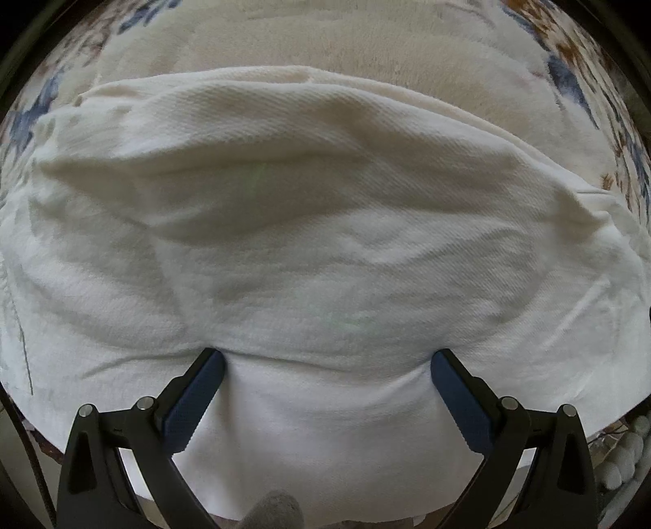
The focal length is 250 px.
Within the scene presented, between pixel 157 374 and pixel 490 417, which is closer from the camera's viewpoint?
pixel 490 417

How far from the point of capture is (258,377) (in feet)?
0.330

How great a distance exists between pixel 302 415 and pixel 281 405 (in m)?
0.011

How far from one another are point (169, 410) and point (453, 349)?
0.378 ft

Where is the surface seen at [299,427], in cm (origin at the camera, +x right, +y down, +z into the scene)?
(-1.4, 7.2, 10.1)

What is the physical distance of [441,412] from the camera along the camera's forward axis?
0.346ft

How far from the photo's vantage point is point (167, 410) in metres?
0.058

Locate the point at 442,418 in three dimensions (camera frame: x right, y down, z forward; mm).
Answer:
(60, 75, 106)

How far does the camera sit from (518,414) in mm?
52

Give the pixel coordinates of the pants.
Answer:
[325,227]

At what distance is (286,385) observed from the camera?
10.1 centimetres

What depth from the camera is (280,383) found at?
0.331 feet

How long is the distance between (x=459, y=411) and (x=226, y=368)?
0.100 metres

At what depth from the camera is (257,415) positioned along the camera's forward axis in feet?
0.328

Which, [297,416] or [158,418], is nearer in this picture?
[158,418]

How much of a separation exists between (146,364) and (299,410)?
0.267 ft

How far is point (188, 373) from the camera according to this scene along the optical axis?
80mm
